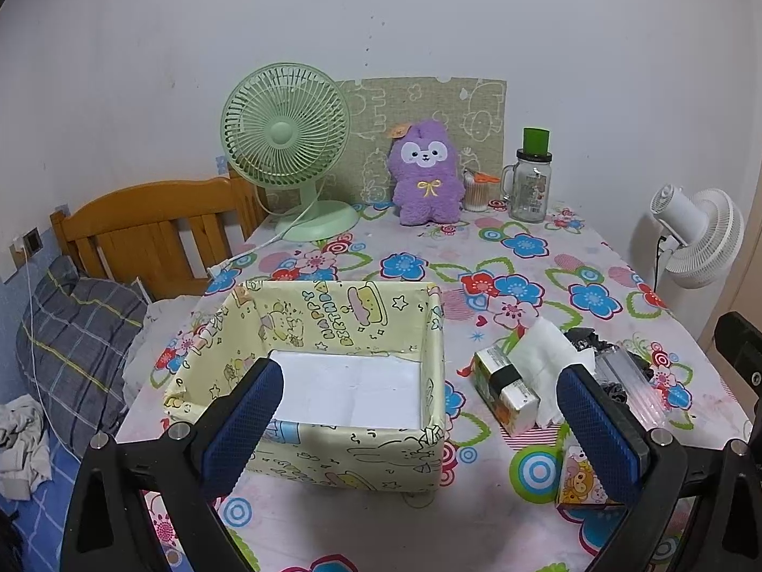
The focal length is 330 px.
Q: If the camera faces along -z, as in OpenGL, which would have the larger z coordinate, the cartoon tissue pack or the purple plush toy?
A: the cartoon tissue pack
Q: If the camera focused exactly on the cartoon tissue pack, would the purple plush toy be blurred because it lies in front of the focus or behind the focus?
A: behind the focus
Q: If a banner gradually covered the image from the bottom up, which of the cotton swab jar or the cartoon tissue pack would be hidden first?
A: the cartoon tissue pack
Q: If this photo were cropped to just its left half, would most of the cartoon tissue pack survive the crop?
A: no
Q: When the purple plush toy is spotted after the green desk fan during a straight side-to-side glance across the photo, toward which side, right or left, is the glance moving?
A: right
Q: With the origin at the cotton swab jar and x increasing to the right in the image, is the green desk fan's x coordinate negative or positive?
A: negative
